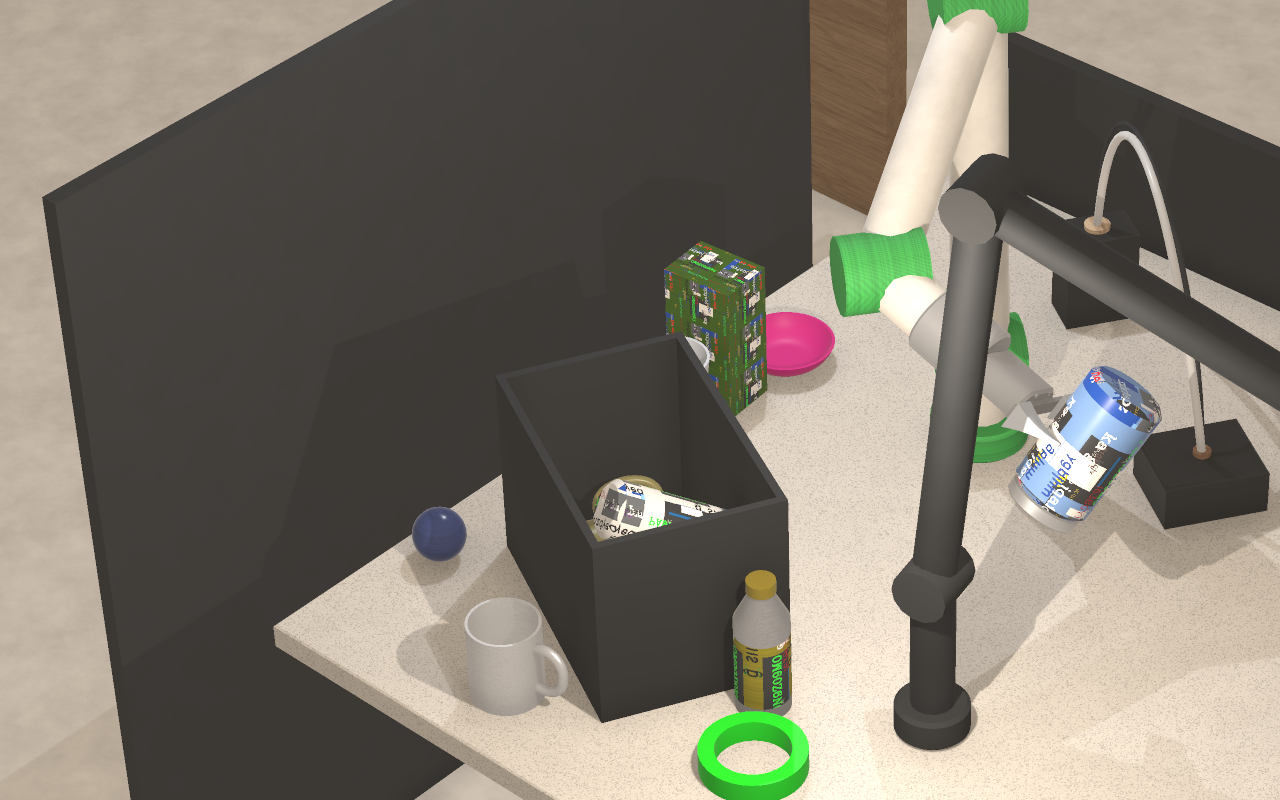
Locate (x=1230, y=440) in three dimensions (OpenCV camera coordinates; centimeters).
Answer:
(61.5, 4.2, 430.9)

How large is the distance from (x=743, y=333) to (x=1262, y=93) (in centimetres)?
195.2

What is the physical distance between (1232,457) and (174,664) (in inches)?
46.08

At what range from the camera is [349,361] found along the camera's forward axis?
14.891 ft

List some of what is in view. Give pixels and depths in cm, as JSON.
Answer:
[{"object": "mug", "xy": [509, 657], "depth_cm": 403.5}, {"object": "bottle", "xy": [762, 648], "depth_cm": 400.4}]

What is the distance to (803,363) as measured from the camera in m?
4.525

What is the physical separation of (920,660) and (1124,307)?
20.34 inches

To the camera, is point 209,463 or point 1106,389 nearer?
point 1106,389

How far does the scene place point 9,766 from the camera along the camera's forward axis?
5.036 metres

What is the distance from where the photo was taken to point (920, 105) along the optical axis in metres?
4.068

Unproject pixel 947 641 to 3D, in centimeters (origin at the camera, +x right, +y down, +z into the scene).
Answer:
(29.4, 23.1, 395.5)

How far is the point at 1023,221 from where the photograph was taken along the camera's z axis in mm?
3614

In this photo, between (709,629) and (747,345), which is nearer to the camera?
(709,629)

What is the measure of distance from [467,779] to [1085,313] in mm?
991

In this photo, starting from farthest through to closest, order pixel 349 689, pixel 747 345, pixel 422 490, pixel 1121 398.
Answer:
1. pixel 422 490
2. pixel 747 345
3. pixel 349 689
4. pixel 1121 398

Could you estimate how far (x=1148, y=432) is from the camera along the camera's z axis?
391.6 cm

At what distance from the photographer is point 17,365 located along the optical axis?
570.1cm

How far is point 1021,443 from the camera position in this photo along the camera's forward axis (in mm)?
4386
